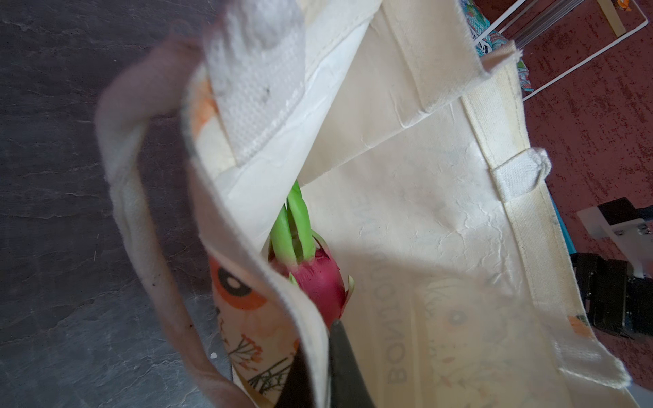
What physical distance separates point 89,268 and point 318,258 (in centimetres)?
21.7

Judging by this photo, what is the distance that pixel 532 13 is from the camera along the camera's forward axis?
2.058 ft

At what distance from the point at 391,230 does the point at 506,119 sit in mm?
156

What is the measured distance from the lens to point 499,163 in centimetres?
18.5

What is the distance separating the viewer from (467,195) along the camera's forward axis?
21.8cm

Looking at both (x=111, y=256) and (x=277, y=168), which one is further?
(x=111, y=256)

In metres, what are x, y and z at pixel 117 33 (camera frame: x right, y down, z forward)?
(-0.269, -0.207, 0.299)

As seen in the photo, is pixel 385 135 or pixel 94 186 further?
pixel 94 186

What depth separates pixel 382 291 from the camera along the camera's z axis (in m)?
0.285

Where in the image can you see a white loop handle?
(121,184)

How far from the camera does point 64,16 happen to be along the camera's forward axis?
0.274m

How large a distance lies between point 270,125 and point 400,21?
0.086 m

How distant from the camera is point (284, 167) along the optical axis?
0.092 metres

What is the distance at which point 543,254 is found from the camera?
0.199 metres

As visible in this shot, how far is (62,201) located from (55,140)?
6.4 cm

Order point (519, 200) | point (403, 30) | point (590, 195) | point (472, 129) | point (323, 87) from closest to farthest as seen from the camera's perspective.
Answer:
point (323, 87) < point (403, 30) < point (472, 129) < point (519, 200) < point (590, 195)

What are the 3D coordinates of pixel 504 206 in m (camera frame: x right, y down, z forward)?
(0.163, 0.003, 0.206)

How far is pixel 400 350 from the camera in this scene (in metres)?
0.258
